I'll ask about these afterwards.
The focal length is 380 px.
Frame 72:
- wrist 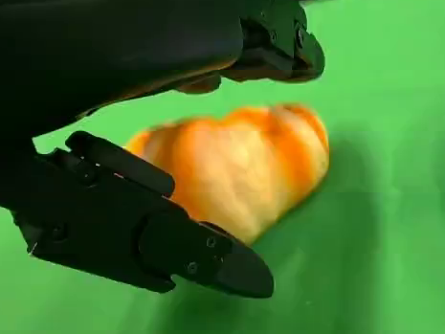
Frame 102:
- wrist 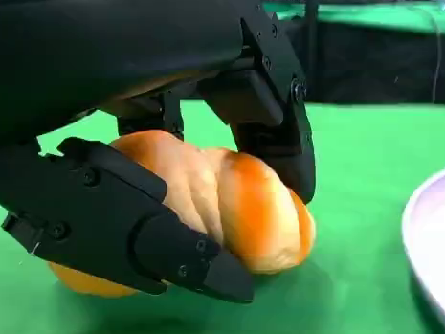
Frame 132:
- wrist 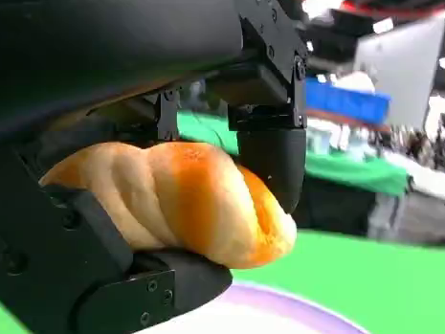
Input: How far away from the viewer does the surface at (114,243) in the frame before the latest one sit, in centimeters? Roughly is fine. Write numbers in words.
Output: Ten centimetres.
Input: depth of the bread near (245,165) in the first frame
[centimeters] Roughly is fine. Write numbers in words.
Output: Fourteen centimetres.
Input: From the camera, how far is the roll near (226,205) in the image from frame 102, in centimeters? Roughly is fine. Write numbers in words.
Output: Fourteen centimetres.
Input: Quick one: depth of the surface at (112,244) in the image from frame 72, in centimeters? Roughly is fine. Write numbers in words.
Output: Nine centimetres.
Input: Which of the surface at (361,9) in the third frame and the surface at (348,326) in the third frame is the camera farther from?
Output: The surface at (361,9) in the third frame.
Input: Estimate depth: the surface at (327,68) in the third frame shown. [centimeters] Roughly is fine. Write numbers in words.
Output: Five hundred twenty-eight centimetres.
